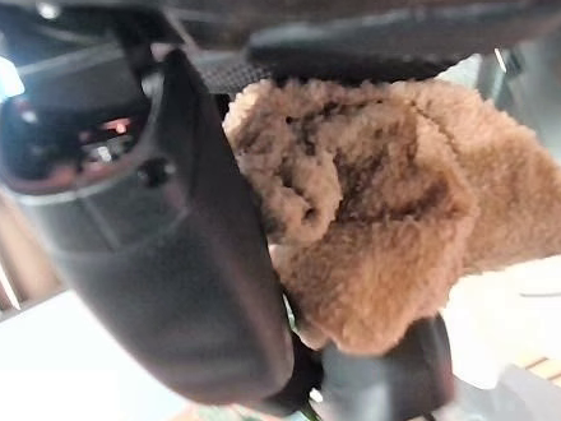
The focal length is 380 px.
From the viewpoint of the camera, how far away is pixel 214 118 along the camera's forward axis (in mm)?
68

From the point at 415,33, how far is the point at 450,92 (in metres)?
0.049

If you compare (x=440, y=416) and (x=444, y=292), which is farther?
(x=440, y=416)

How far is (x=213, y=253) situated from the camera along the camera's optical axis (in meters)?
0.068

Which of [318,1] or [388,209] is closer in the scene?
[318,1]

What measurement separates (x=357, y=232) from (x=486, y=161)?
0.038 m

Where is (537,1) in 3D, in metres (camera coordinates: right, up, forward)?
(0.033, 0.027, 0.049)

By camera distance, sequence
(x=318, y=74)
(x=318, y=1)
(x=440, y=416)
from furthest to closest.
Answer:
(x=440, y=416) > (x=318, y=74) > (x=318, y=1)

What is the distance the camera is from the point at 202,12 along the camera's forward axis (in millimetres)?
51

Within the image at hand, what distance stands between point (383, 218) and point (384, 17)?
49 mm

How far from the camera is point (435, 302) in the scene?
9.5cm

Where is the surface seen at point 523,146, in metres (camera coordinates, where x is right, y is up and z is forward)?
(0.062, 0.017, 0.099)

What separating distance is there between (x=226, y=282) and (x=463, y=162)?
6.5cm

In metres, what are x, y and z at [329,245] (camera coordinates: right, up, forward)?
(0.012, -0.008, 0.093)

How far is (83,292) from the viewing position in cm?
7.0

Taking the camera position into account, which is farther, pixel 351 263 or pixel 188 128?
pixel 351 263

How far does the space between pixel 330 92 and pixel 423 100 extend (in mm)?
25

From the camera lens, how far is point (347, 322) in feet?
0.302

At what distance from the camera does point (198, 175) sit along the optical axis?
61mm

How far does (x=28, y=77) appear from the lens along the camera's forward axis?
54mm

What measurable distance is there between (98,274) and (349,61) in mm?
63

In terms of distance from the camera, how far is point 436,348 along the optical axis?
17.0cm

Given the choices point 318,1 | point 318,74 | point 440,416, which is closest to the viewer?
point 318,1
